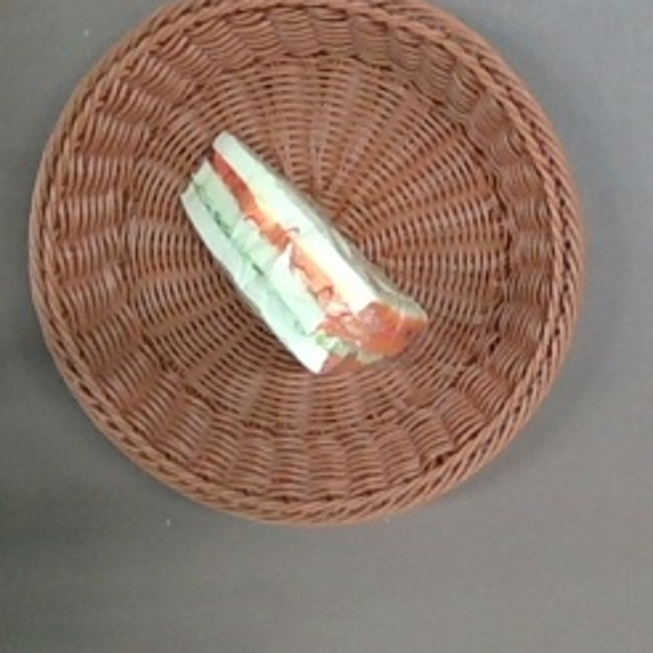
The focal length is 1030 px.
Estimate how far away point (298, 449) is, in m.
0.593
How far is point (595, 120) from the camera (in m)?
0.591
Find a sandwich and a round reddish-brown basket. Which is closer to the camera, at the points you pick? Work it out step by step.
Sandwich: pixel (295, 256), depth ≈ 51.7 cm
Round reddish-brown basket: pixel (126, 362), depth ≈ 58.0 cm
Comparison: 51.7 < 58.0
Closer: sandwich
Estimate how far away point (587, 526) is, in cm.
64.0
